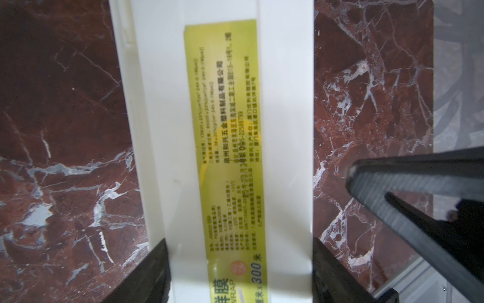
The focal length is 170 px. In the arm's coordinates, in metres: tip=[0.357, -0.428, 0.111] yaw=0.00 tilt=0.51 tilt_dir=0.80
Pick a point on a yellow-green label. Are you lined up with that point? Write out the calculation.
Yellow-green label: at (220, 45)
Spot straight below the gripper: (241, 246)
Error right in the picture ≈ -0.014 m
Error up in the picture ≈ 0.093 m
Picture right, in the arm's axes = (cos(yaw), sin(yaw)) = (cos(0.00), sin(0.00)) = (1.000, 0.000)
Picture up, in the arm's axes = (-sin(yaw), cos(yaw)) = (0.000, 1.000)
Move = error right · picture right + error up · picture up = -0.014 · (1.000, 0.000) + 0.093 · (0.000, 1.000) = (-0.014, 0.093) m
Target = tip + move = (0.357, -0.428) + (-0.014, 0.093) = (0.343, -0.335) m
Distance to move = √((-0.014)² + 0.093²) = 0.094 m
Lined up (within 0.02 m)? 0.094 ≥ 0.02, so no
